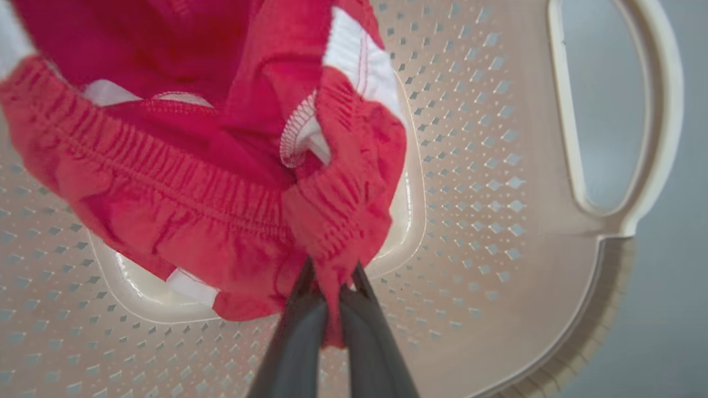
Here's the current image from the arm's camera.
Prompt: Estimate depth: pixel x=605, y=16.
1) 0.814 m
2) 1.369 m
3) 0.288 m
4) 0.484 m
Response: 3

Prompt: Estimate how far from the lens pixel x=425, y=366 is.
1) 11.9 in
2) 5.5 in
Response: 2

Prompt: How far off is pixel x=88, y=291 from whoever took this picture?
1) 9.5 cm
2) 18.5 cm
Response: 2

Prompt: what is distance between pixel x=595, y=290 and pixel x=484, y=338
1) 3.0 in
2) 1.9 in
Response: 2

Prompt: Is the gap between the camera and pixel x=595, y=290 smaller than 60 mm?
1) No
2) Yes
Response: 1

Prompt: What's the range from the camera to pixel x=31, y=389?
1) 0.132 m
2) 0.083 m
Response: 1

